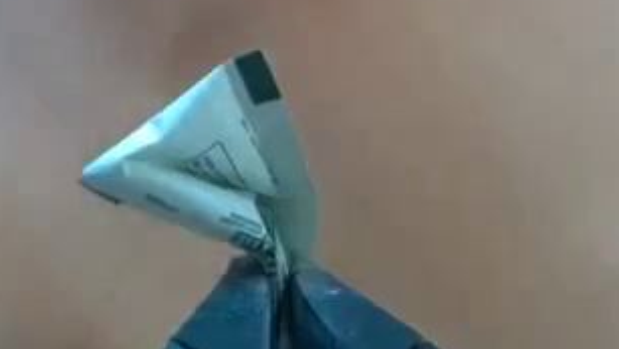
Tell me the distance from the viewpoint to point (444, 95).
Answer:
14.4 centimetres
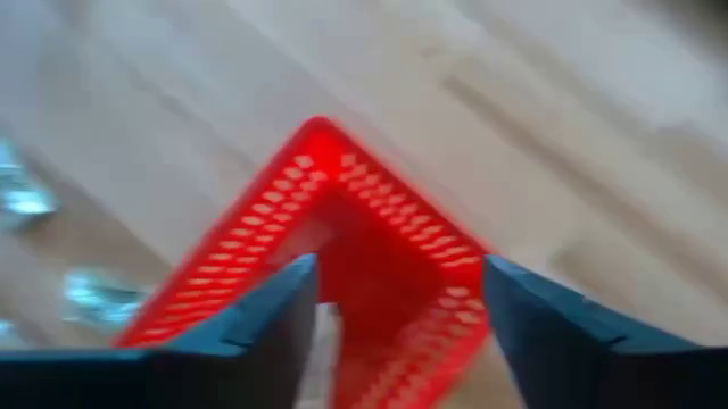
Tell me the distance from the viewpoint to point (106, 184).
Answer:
20.9 centimetres
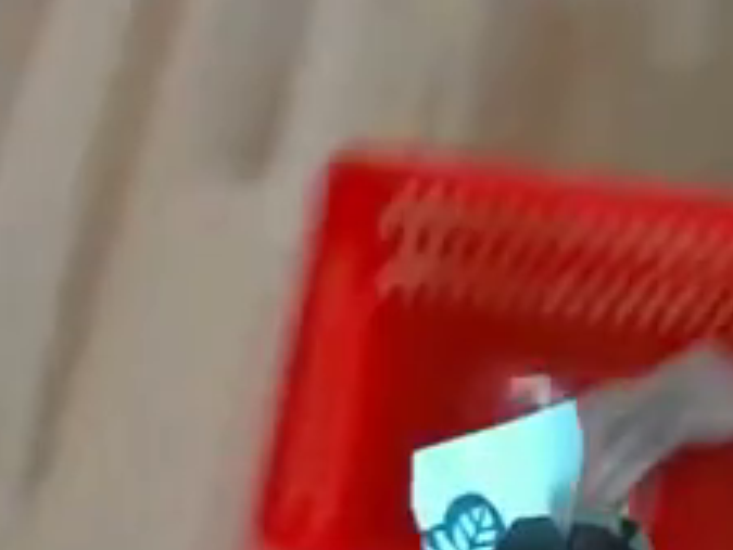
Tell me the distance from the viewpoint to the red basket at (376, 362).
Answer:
31.4 centimetres
